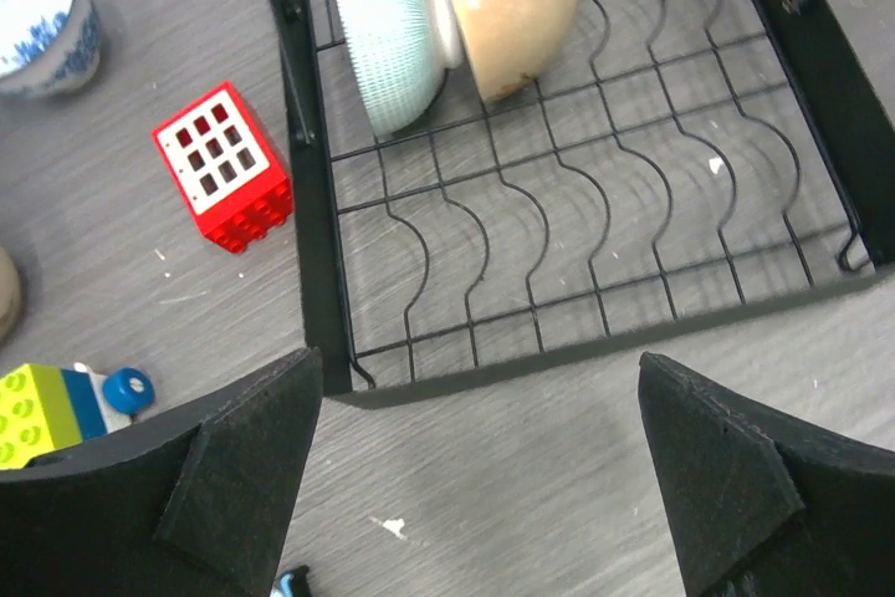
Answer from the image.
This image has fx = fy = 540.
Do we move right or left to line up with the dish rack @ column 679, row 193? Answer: Right
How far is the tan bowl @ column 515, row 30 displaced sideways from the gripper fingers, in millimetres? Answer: 17 mm to the right
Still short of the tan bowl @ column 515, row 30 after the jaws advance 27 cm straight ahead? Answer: No
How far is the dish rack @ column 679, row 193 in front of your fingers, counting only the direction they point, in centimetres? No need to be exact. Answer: 17 cm
